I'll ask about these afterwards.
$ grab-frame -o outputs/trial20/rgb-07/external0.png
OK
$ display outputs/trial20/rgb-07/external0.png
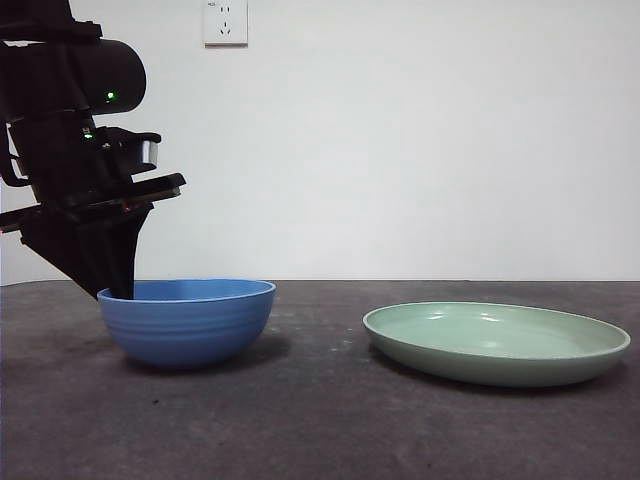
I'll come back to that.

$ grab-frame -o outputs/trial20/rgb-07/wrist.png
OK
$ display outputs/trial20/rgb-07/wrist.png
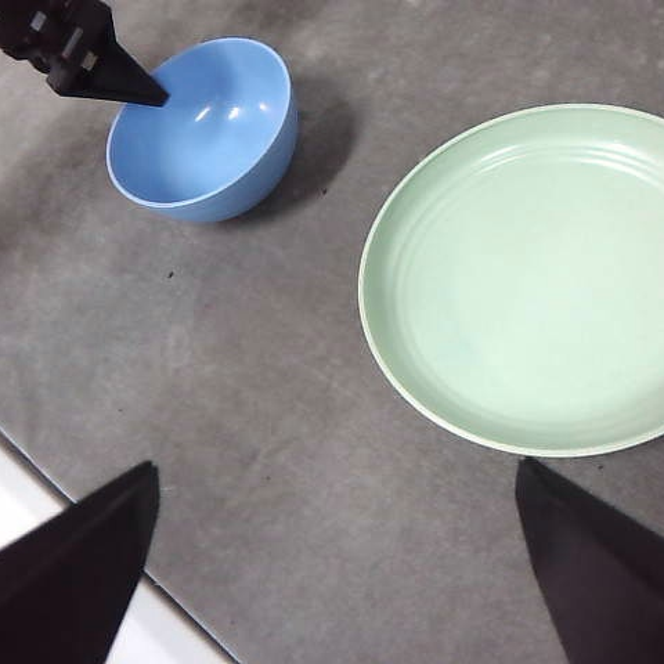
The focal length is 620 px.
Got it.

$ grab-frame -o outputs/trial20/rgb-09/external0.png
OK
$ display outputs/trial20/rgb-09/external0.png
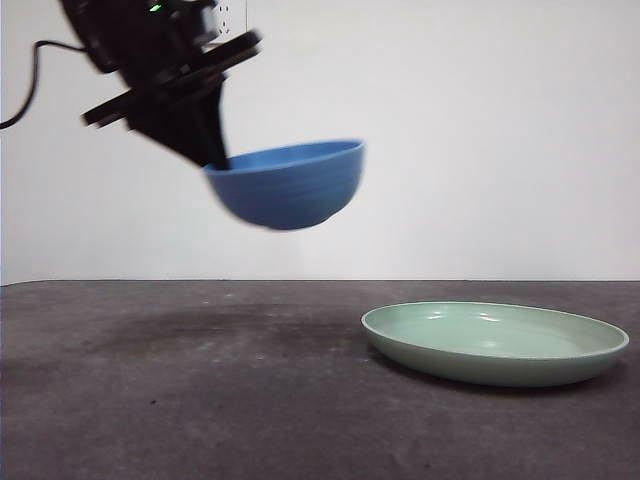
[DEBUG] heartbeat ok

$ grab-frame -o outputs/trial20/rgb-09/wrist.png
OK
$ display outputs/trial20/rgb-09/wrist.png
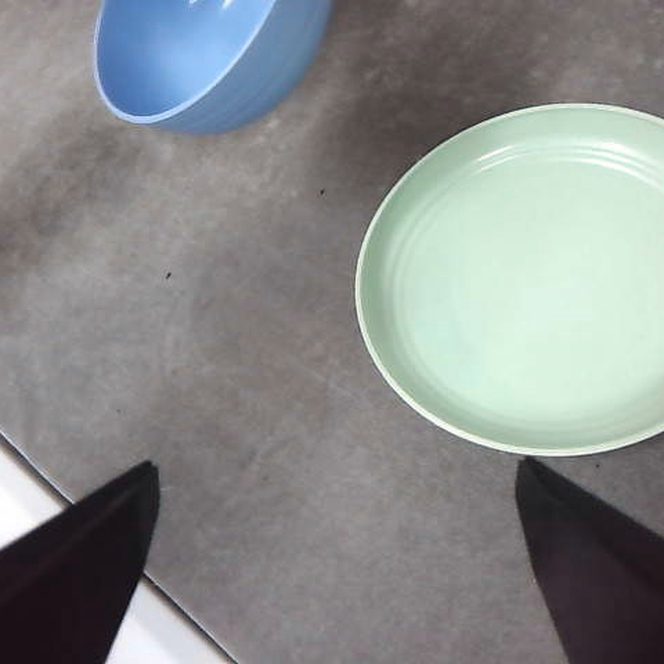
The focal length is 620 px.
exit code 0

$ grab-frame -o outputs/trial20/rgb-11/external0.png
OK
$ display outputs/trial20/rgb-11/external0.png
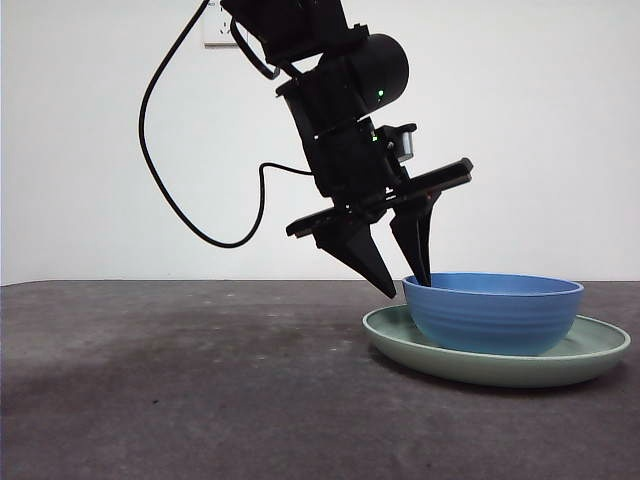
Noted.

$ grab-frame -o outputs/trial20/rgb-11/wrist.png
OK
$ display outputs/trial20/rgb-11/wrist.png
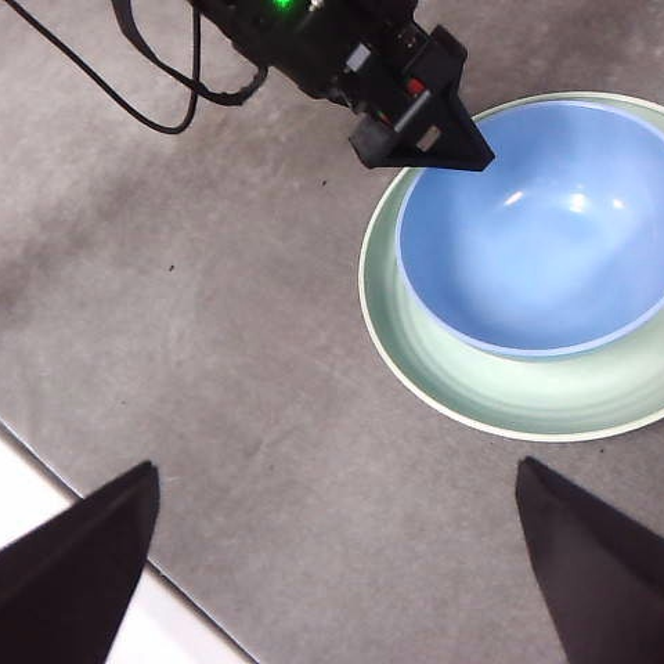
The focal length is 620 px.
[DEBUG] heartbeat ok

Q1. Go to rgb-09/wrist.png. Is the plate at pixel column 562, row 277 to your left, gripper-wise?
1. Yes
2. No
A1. 2

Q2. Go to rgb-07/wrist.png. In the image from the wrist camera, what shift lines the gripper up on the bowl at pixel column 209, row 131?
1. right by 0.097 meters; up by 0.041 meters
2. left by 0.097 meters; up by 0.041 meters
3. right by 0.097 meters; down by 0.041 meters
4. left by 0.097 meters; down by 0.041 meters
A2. 2

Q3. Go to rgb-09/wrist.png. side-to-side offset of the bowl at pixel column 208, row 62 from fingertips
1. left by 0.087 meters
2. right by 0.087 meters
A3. 1

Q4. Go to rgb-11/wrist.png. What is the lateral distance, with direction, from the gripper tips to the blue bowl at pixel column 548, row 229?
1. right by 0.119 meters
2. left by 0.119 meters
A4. 1

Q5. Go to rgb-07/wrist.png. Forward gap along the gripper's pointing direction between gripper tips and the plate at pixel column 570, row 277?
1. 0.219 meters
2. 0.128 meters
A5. 1

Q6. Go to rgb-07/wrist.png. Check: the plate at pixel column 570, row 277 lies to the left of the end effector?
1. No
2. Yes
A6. 1

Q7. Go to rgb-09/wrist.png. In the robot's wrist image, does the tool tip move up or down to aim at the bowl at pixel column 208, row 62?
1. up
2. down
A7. 1

